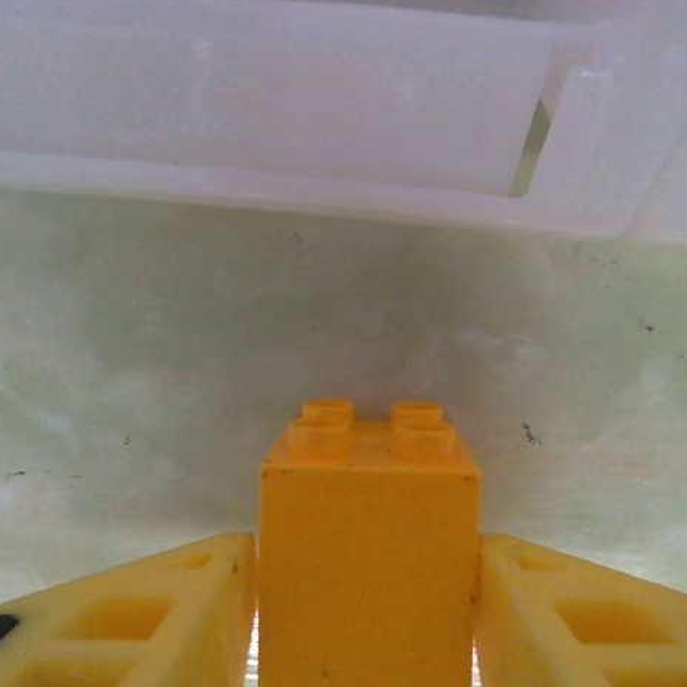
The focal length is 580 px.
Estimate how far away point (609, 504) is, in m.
0.113
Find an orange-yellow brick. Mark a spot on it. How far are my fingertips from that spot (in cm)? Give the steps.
Where the fingertips would meet: pixel (361, 526), depth ≈ 9.5 cm
Orange-yellow brick: pixel (370, 504), depth ≈ 8.2 cm
Forward = object depth − fingertip depth = 8.2 − 9.5 = -1.3 cm
Right of the fingertips ≈ 0.1 cm
Down from the fingertips ≈ -0.7 cm
Total distance = √(forward² + right² + down²) = √((-1.3)² + 0.1² + (-0.7)²) = 1.5 cm
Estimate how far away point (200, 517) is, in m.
0.116
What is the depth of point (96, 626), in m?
0.071
